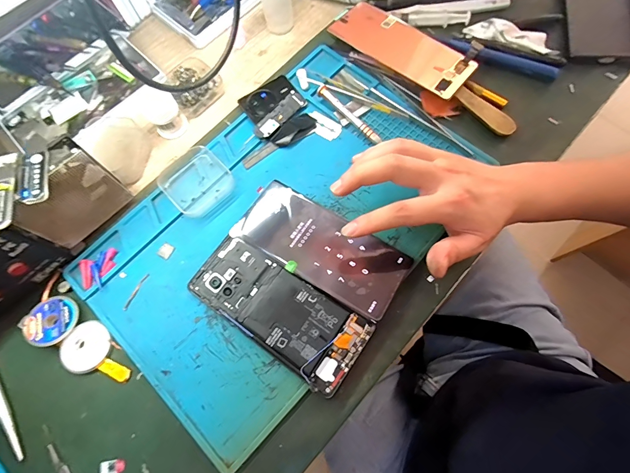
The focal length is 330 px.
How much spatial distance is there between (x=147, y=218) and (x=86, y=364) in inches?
5.68

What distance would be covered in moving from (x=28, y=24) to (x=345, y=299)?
52.5cm

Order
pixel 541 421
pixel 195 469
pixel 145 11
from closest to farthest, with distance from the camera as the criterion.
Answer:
pixel 195 469, pixel 541 421, pixel 145 11

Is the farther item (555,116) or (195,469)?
(555,116)

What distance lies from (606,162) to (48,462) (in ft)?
1.782

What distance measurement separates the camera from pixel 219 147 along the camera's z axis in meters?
0.362

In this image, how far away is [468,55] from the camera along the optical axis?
1.216 ft

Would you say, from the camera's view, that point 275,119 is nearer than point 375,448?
Yes

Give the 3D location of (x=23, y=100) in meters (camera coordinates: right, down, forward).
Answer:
(-0.347, -0.162, 0.395)

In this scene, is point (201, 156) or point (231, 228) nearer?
point (231, 228)

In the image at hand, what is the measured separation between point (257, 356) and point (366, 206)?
0.175m

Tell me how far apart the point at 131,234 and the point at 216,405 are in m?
0.185

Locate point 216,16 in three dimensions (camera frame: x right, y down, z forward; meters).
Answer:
(-0.126, -0.281, 0.429)

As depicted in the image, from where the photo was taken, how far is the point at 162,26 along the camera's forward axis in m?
0.430

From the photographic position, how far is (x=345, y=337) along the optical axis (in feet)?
0.953

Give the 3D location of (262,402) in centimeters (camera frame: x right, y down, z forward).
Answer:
(-4.5, 14.2, 28.4)

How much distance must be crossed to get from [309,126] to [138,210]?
0.658ft

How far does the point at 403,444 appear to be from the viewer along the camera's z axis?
444 millimetres

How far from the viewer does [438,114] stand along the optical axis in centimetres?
36.3

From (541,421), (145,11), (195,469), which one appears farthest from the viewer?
(145,11)

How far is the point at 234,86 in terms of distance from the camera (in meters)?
0.398

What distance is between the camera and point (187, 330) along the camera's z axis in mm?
307

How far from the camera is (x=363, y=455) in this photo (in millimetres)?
439
